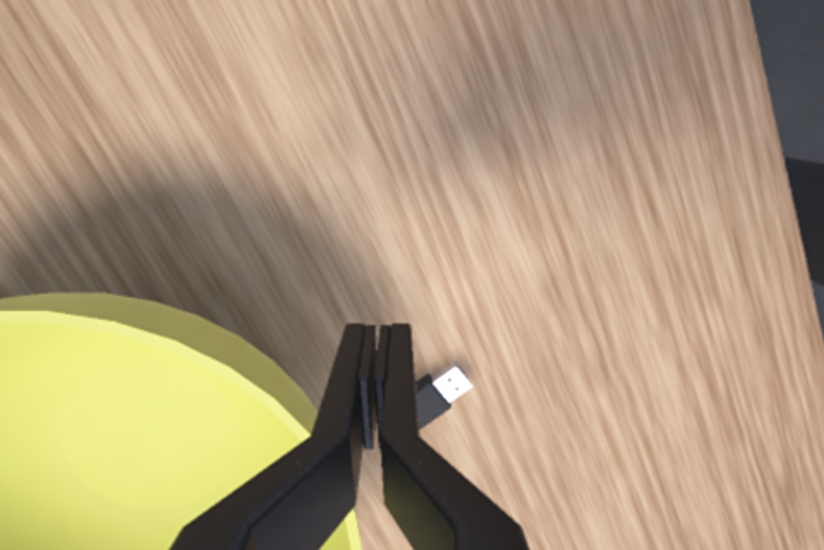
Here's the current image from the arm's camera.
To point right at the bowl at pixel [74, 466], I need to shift 13.1 centimetres left and 10.4 centimetres down.
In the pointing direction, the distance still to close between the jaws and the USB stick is 7.1 centimetres.
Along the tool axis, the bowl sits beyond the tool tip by 5.4 centimetres.
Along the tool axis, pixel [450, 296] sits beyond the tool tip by 8.6 centimetres.
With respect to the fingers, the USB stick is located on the right.
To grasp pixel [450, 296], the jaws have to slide right.
